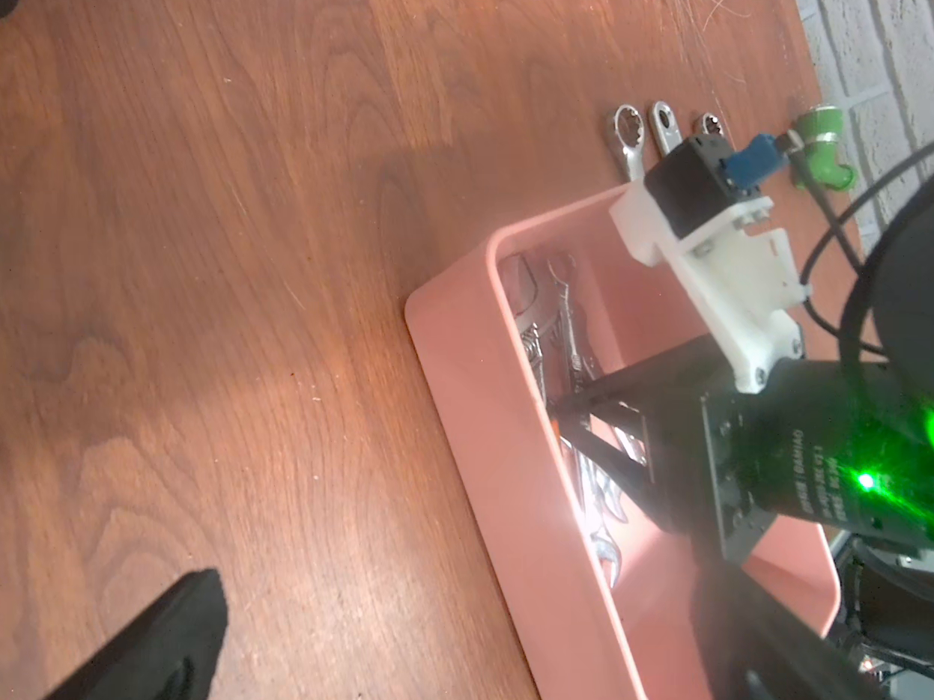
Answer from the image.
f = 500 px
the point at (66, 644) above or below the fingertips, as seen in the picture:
below
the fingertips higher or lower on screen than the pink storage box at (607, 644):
higher
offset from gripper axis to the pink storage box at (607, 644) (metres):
right: 0.052, then down: 0.106
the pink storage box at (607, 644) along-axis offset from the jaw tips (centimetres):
4.8
